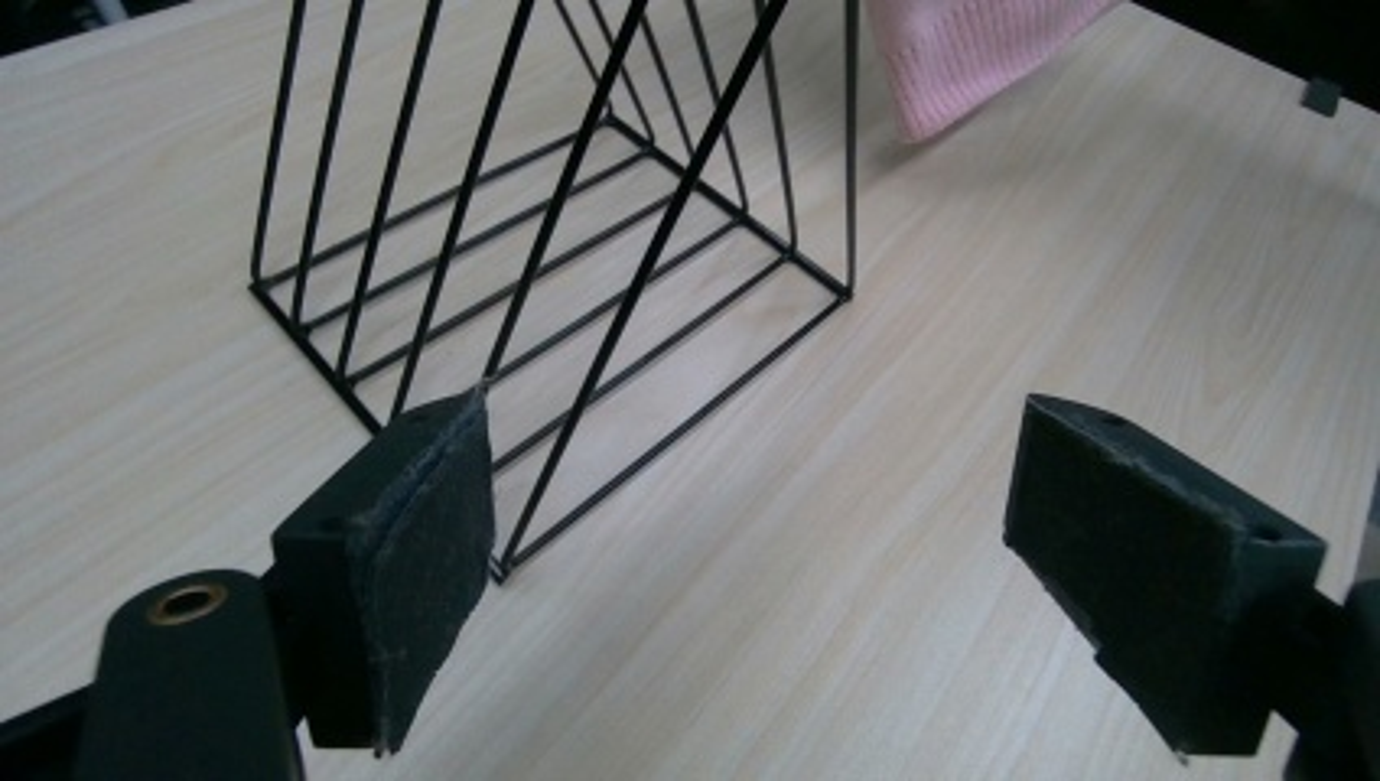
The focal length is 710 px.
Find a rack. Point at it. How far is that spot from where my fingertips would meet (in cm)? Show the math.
Where the fingertips would meet: at (754, 431), depth ≈ 11.2 cm
Rack: at (629, 216), depth ≈ 32.9 cm
Forward = object depth − fingertip depth = 32.9 − 11.2 = 21.7 cm
Right of the fingertips ≈ -3.7 cm
Down from the fingertips ≈ -8.7 cm
Straight-line distance = √(forward² + right² + down²) = √(21.7² + (-3.7)² + (-8.7)²) = 23.7 cm
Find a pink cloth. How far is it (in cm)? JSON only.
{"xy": [961, 47], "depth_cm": 35.5}
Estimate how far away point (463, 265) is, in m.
0.301
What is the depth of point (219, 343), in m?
0.263
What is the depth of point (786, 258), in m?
0.326
